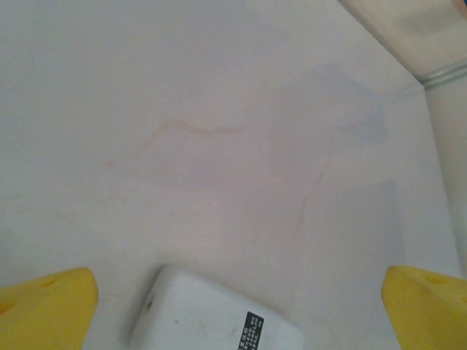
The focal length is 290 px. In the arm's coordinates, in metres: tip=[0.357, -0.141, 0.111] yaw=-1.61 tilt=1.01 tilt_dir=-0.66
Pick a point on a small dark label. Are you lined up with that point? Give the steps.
Small dark label: pixel (253, 322)
Where the gripper would land, going straight down: (124, 275)
Offset right in the image: about 0.084 m
Offset up in the image: about -0.032 m
Image right, in the arm's axes = (cos(yaw), sin(yaw)) = (cos(-1.61), sin(-1.61)) = (-0.039, -0.999)
Image up, in the arm's axes = (-sin(yaw), cos(yaw)) = (0.999, -0.039)
Move = offset right * image right + offset up * image up = 0.084 * (-0.039, -0.999) + (-0.032) * (0.999, -0.039) = (-0.035, -0.083) m
Goal = tip + move = (0.357, -0.141) + (-0.035, -0.083) = (0.322, -0.224) m
Distance to move = sqrt((-0.035)^2 + (-0.083)^2) = 0.090 m
Lined up (within 0.02 m)? 0.090 >= 0.02, so no
